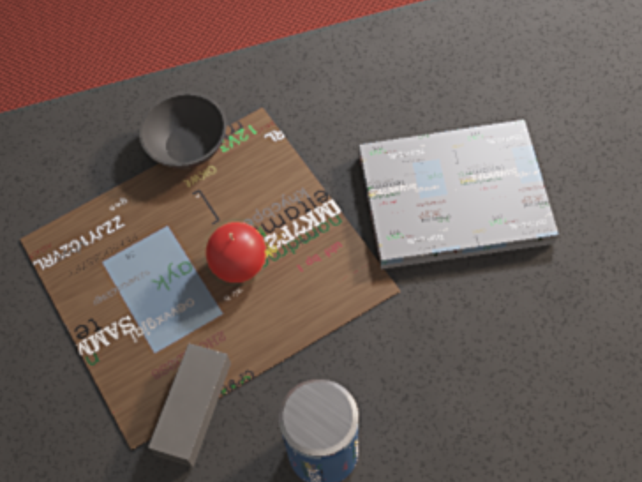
I'm trying to figure out if the bowl at (x=182, y=129) or the can at (x=320, y=431) is closer to the camera. Which?
can

What's the range from the camera to the block at (x=189, y=405)? Report lengths in mm. Number only.
795

Depth difference? the spot at (x=209, y=149) vs. the spot at (x=177, y=412). Report lengths in mm. Number only.
172

depth from camera for the box at (x=455, y=195)
Report lengths in mm. Number only.
904

